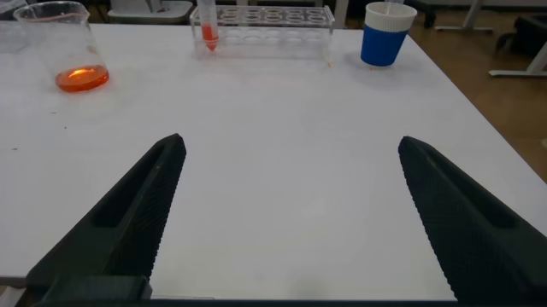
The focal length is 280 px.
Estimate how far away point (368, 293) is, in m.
0.220
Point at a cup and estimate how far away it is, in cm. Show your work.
Pixel: (390, 16)
Endpoints: (364, 32), (405, 36)
Size in the image = √((405 − 364)² + (36 − 32)²) = 41 px
Physical size ≈ 6.4 cm
Distance = focal length × physical size / size in the image = 280 × 6.4 / 41 = 43.7 cm
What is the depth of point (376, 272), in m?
0.232
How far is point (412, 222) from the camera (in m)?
0.267
